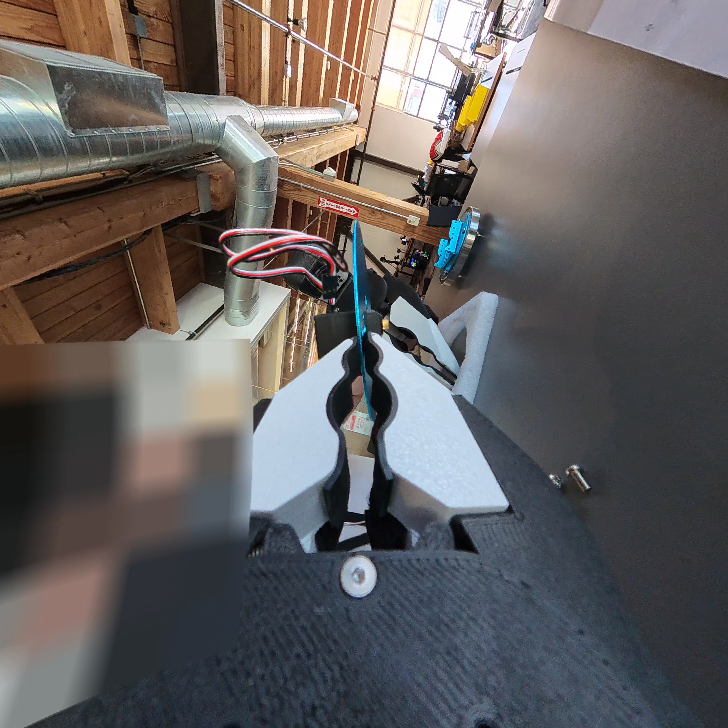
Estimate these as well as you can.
Of the teal metal disc at 361,315 and the black servo-like block at 334,283, the camera is farther from the black servo-like block.
Of pixel 253,155 and the dark grey tabletop at 590,276, the camera is farther from pixel 253,155.
Of pixel 353,520 and pixel 76,58, the camera is farther from pixel 76,58.
Of pixel 444,727 and pixel 29,145, the camera is farther from pixel 29,145.
Of pixel 617,214 and pixel 342,546, the camera is farther from pixel 342,546.
The real-world distance between the black servo-like block at 334,283 and the teal metal disc at 361,315 is approximately 0.161 meters.
